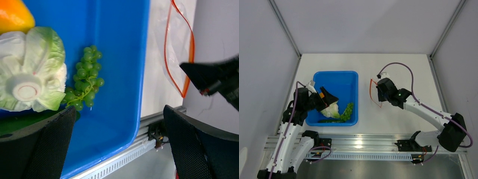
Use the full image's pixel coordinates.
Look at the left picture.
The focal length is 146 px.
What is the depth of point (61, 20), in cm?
27.4
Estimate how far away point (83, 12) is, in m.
0.302
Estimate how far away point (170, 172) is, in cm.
85.2
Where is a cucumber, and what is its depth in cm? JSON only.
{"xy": [18, 125], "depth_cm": 21.7}
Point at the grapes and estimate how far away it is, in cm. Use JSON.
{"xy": [86, 78], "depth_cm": 30.6}
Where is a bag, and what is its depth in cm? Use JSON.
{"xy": [175, 49], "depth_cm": 64.5}
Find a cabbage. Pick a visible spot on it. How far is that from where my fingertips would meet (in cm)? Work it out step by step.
Where the fingertips would meet: pixel (119, 108), depth ~ 14.9 cm
Cabbage: pixel (31, 71), depth ~ 18.0 cm
Ahead = object depth - fingertip depth = 18.0 - 14.9 = 3.1 cm
Right of the fingertips ~ -10.9 cm
Down from the fingertips ~ -4.2 cm
Distance = sqrt(ahead**2 + right**2 + down**2) = sqrt(3.1**2 + (-10.9)**2 + (-4.2)**2) = 12.1 cm
